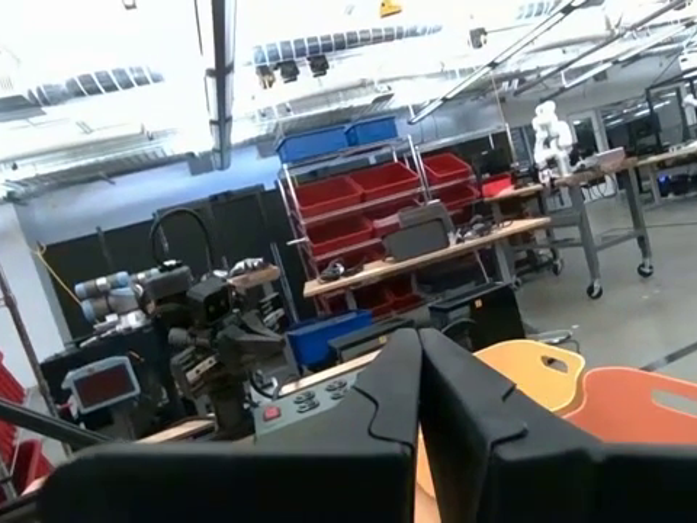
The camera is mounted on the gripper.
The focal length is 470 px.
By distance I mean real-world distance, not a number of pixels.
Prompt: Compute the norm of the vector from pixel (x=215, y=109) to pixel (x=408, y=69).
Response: 6.1 feet

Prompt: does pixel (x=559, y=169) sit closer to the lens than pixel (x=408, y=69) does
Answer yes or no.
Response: Yes

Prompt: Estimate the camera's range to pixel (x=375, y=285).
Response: 11.0 feet

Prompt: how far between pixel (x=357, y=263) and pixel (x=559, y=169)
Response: 5.8 feet

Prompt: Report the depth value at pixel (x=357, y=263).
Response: 11.5 feet

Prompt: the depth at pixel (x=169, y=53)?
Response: 12.4 feet

